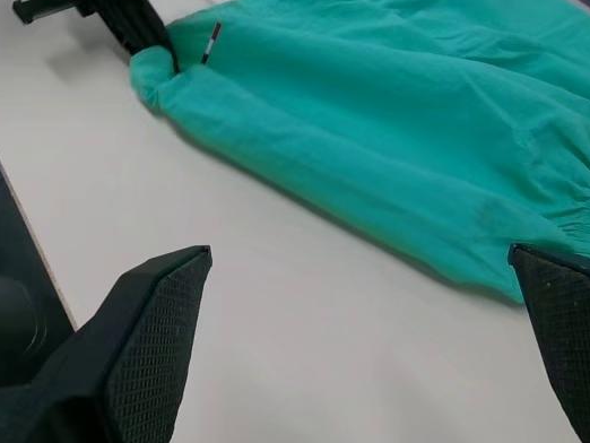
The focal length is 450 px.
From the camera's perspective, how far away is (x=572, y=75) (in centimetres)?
33.9

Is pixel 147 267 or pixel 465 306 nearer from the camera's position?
pixel 147 267

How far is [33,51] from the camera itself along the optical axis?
33.2cm

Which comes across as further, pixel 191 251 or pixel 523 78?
pixel 523 78

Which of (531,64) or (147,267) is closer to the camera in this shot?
(147,267)

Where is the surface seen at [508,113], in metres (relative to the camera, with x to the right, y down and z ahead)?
(0.140, -0.071, 0.284)

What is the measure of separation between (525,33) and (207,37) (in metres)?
0.28

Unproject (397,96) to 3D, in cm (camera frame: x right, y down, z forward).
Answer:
(6.8, -8.3, 29.3)

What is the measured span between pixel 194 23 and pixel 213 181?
0.13 meters

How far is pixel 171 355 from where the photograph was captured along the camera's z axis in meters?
0.08

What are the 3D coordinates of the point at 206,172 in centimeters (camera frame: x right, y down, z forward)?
(-5.4, -3.0, 27.7)

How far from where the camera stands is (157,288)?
0.246 feet

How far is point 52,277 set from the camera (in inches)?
9.12

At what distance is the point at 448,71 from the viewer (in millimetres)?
283

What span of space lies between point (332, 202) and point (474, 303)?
9.5cm

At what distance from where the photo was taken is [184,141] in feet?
0.95

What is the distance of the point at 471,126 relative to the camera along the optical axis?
0.926 feet

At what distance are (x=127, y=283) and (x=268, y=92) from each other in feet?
0.85

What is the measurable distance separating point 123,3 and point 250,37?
0.295 ft

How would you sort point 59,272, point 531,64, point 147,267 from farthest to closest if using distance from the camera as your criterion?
point 531,64
point 59,272
point 147,267

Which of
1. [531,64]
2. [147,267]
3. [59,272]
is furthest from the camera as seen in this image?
[531,64]

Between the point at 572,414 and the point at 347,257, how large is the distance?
0.17m

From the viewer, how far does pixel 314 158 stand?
0.26 metres
